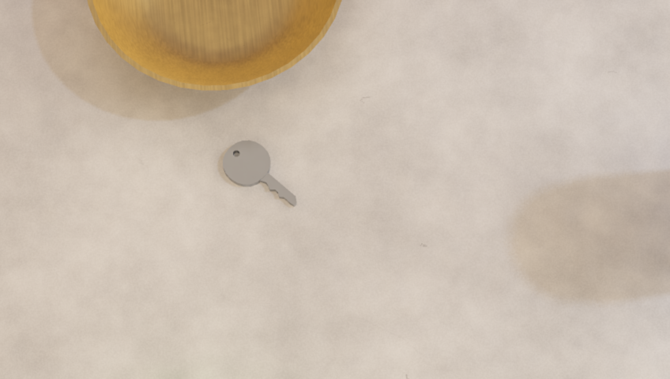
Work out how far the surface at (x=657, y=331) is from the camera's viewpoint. approximately 40.3 inches
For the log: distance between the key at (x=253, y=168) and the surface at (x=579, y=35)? approximately 8.1 inches
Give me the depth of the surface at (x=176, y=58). approximately 42.3 inches
